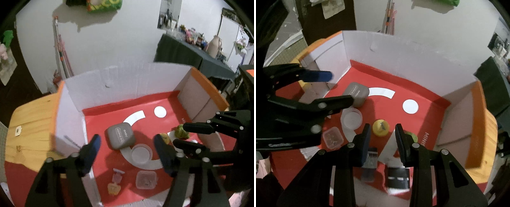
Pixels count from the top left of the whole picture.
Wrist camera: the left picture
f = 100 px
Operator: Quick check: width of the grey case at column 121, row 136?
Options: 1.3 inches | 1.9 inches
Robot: 1.9 inches
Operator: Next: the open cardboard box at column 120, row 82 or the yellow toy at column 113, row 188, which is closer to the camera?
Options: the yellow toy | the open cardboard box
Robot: the yellow toy
